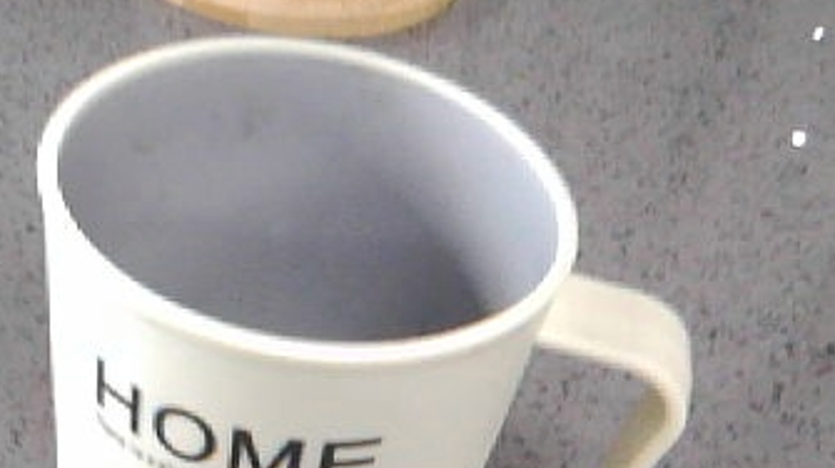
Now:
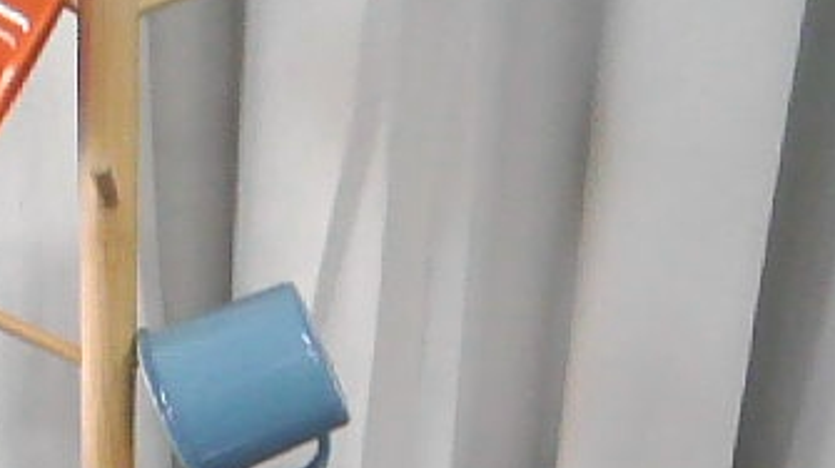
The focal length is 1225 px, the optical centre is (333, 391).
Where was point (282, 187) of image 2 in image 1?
out of view
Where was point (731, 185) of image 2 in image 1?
out of view
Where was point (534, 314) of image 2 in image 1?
out of view
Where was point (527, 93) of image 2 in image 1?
out of view
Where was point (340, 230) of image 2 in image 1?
out of view
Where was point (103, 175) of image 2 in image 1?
out of view
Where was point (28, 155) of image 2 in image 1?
out of view
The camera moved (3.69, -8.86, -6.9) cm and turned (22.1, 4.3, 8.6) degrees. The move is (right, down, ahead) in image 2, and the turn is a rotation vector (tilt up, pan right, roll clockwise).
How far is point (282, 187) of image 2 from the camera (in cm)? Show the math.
Same point in image 1: out of view, so can't triangulate
Depth by eye ≈ 61.1 cm
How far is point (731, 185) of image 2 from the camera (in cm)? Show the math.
Same point in image 1: out of view, so can't triangulate
Depth by eye ≈ 60.2 cm
